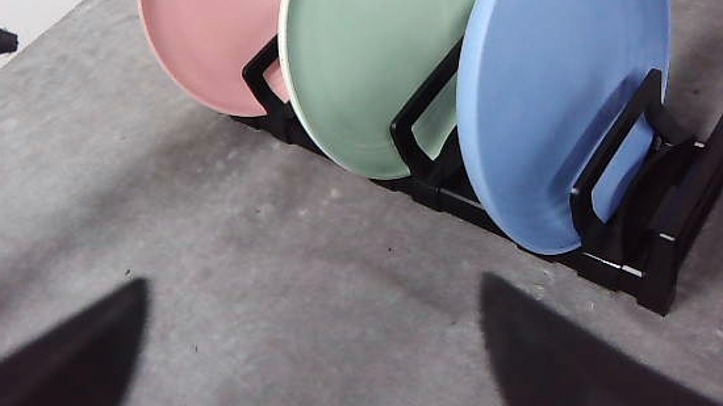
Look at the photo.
* **the blue plate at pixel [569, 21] in-plane end effector correction (inches; positive means right and up):** 5.9, 0.7
* **the black plate rack at pixel [631, 252] ahead of fingertips along the gripper's axis (inches):** 7.7
* **end effector approach distance the blue plate (inches):** 9.7
